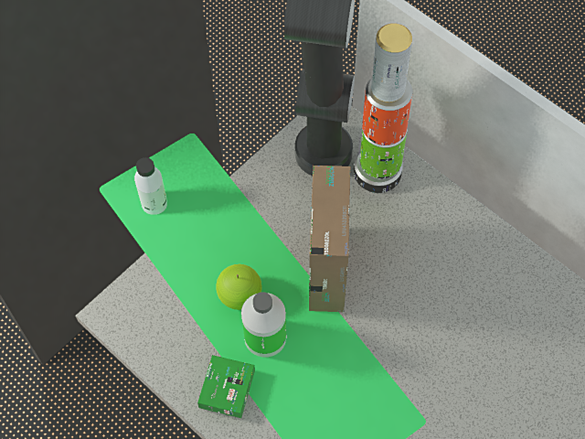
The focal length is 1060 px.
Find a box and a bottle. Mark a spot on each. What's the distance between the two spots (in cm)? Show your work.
Box: pixel (226, 386), depth ≈ 167.5 cm
Bottle: pixel (264, 324), depth ≈ 163.0 cm
Difference across the image ≈ 12.0 cm
Depth difference = 167.5 − 163.0 = 4.5 cm
Straight-line distance = √(difference across the image² + depth difference²) = √(12.0² + 4.5²) = 12.8 cm
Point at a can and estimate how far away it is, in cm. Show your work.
Location: (386, 117)
Edges: (364, 109), (409, 113)
Span in pixels = √((409 − 364)² + (113 − 109)²) = 45 px
Physical span ≈ 7.1 cm
Distance = focal length × physical span ÷ span in pixels = 1060 × 7.1 ÷ 45 = 167.2 cm
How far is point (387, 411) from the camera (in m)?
1.681
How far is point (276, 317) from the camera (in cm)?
163.5
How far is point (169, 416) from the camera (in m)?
2.556
